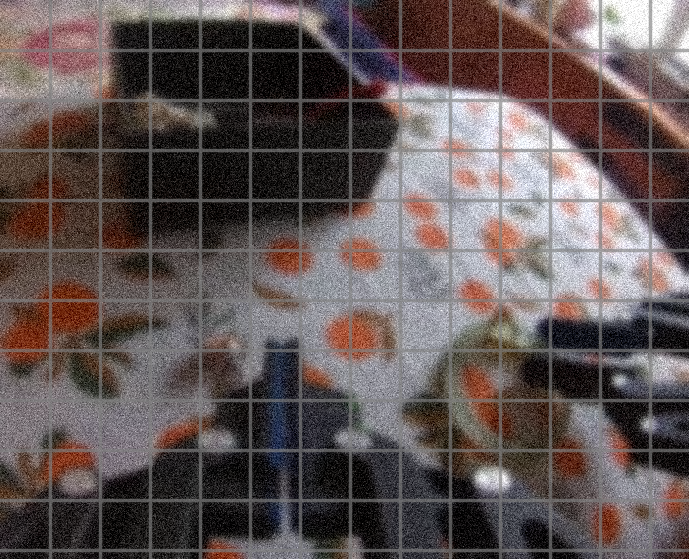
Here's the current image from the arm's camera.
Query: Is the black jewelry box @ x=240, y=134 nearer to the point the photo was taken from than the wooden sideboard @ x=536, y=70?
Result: yes
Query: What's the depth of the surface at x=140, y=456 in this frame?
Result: 12.9 cm
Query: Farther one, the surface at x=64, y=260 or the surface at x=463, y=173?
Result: the surface at x=463, y=173
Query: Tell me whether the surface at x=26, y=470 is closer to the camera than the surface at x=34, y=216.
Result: yes
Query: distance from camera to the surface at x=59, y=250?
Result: 16.5 cm
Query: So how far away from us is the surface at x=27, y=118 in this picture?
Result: 20.8 cm
